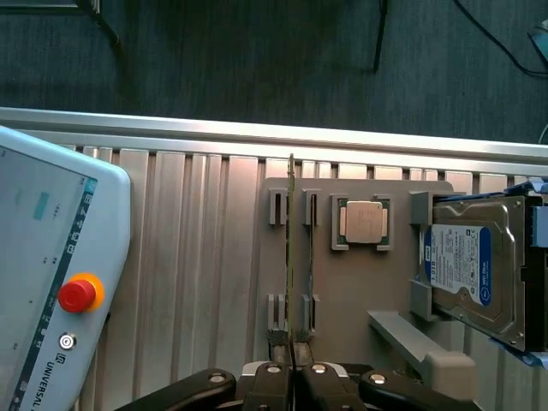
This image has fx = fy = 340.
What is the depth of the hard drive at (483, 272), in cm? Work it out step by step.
Actual size ≈ 10.2 cm
Edge pixels: (483, 195), (483, 331)
Size in pixels = 331 - 195 = 136 px
Distance from the camera = focal length · actual size / size in pixels = 340 · 10.2 / 136 = 25.5 cm
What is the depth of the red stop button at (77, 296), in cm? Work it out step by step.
Actual size ≈ 2.9 cm
Edge pixels: (75, 280), (79, 311)
Size in pixels = √((79 - 75)² + (311 - 280)²) = 31 px
Distance from the camera = focal length · actual size / size in pixels = 340 · 2.9 / 31 = 31.8 cm
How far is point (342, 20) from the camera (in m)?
1.24
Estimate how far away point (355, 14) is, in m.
1.25
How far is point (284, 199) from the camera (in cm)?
34.1
